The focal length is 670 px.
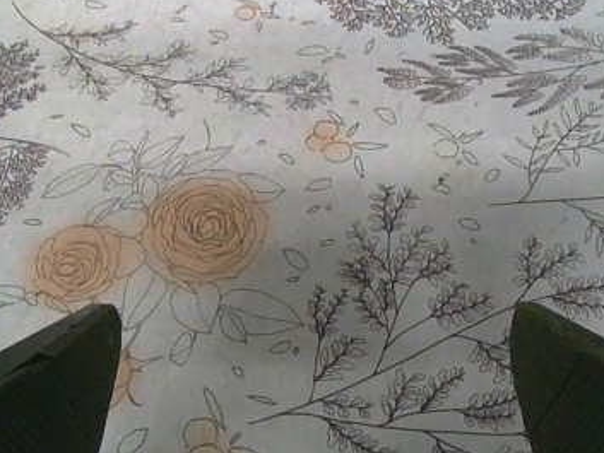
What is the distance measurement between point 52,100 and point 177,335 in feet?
0.333

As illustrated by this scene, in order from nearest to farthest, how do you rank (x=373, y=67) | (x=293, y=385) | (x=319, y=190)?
1. (x=293, y=385)
2. (x=319, y=190)
3. (x=373, y=67)

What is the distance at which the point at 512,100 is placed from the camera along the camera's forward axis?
0.762ft

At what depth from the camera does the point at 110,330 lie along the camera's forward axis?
5.61 inches

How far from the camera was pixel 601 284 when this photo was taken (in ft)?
0.655

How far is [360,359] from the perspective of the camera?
191 mm

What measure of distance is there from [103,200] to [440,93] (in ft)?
0.397

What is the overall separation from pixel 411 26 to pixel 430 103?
3.6cm

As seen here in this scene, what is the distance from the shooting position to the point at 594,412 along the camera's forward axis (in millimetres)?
103

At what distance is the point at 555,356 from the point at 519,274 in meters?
0.083

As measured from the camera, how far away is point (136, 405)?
0.186 meters

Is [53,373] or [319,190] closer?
[53,373]

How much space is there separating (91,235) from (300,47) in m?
0.101

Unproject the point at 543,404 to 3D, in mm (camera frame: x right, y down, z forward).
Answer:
(47, 35, 128)

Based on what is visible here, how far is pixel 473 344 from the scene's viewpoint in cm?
19.2

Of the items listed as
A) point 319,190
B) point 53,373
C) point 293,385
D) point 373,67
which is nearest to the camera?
point 53,373

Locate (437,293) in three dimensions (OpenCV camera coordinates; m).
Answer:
(0.041, 0.020, 0.200)

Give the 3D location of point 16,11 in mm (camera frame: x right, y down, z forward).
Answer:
(-110, -83, 257)

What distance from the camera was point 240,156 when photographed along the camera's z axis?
0.735 ft

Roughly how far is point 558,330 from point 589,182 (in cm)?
11.2

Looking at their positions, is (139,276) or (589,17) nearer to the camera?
(139,276)

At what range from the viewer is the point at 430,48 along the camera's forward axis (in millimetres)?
244

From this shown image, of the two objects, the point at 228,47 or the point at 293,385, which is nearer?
the point at 293,385
